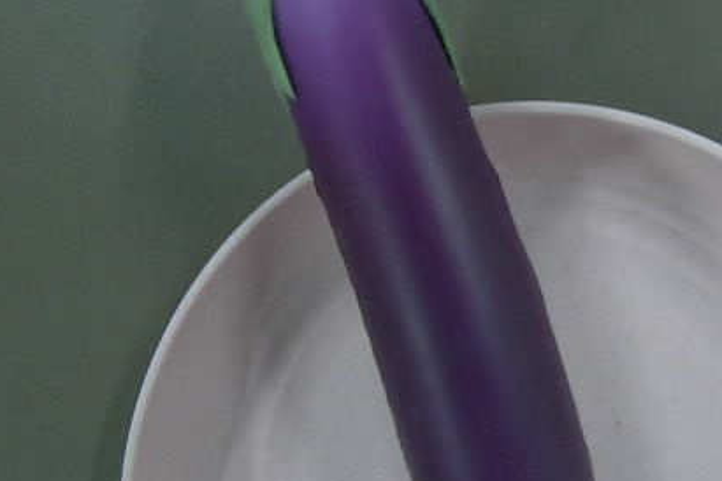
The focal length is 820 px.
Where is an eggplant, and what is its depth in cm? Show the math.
Position in the image: (343, 16)
Edges: (350, 278), (515, 230)
Apparent span = √((515 − 350)² + (278 − 230)²) = 172 px
Actual span ≈ 3.7 cm
Distance = focal length × actual span ÷ apparent span = 820 × 3.7 ÷ 172 = 17.6 cm
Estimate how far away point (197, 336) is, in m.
0.205
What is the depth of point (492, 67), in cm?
23.2
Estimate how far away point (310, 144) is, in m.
0.173
